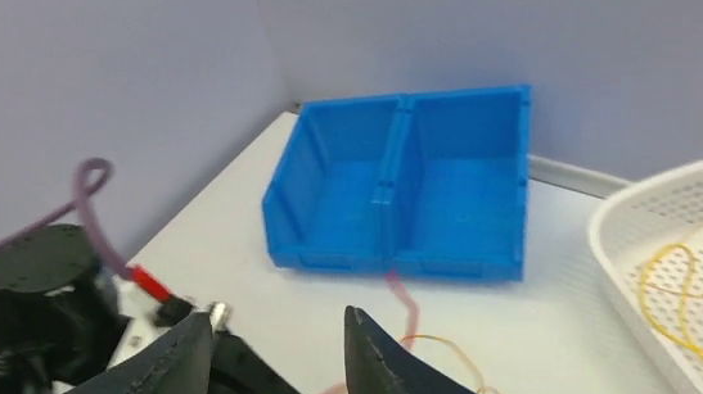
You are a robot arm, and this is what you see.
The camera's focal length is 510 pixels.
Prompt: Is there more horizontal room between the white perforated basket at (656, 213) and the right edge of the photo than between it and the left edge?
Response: no

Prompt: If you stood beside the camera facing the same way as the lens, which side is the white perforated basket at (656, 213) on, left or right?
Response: right

